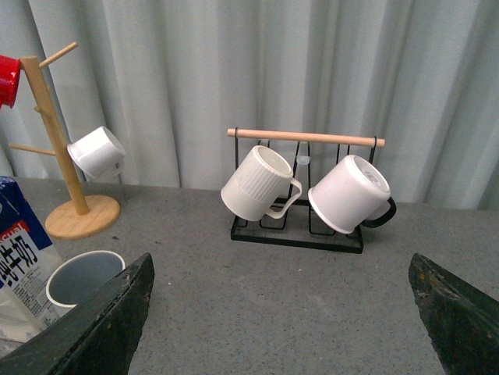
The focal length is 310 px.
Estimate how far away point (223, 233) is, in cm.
55.6
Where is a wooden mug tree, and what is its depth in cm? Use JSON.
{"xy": [83, 216], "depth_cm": 58.5}
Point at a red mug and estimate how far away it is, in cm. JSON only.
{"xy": [9, 66], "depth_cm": 42.4}
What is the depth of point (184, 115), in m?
0.62
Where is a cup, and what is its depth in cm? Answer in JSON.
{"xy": [263, 173], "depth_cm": 45.3}
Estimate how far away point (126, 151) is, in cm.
66.5
